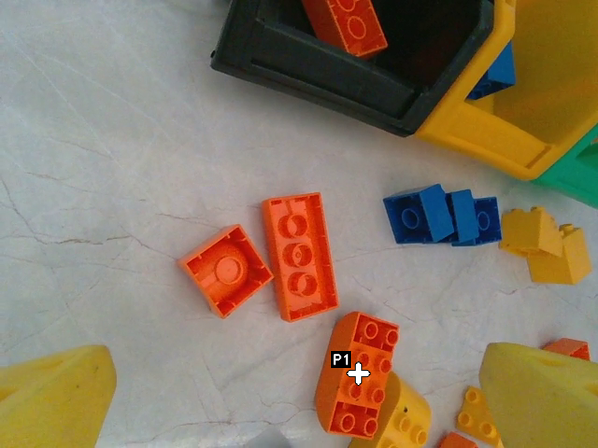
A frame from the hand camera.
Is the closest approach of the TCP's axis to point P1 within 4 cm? No.
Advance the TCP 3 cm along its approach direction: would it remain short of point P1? Yes.
